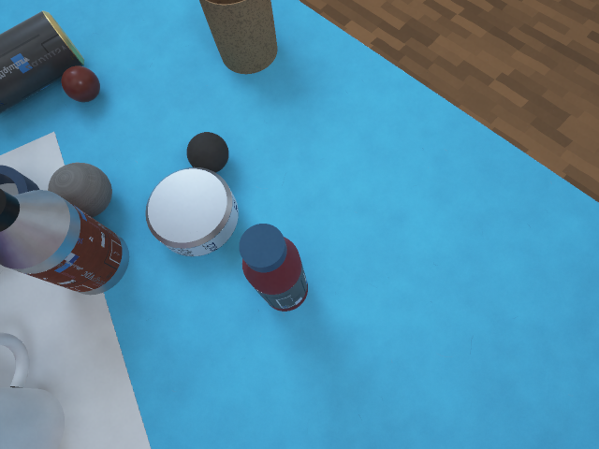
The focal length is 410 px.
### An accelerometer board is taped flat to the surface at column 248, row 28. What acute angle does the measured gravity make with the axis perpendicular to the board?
89 deg

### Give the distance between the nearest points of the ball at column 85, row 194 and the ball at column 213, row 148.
8.2 cm

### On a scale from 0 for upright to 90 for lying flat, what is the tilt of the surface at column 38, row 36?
60 deg

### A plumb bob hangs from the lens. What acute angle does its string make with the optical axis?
22 deg

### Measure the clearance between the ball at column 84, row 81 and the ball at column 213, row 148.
14.7 cm

